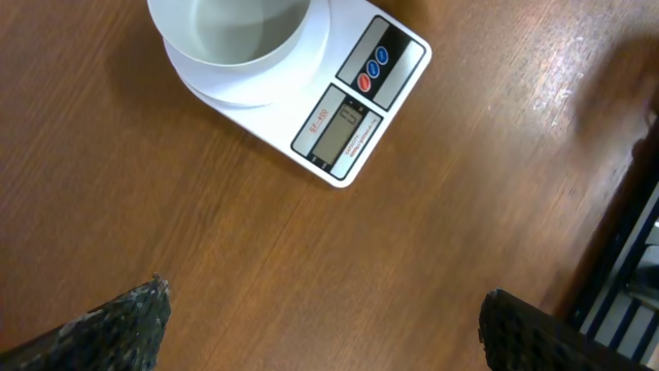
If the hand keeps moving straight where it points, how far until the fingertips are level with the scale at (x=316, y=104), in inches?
~8.7 inches
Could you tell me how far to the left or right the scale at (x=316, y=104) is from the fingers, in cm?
1.1 centimetres to the left
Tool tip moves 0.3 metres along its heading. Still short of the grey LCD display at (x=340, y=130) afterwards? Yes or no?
No
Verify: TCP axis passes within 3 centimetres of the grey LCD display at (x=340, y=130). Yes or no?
Yes
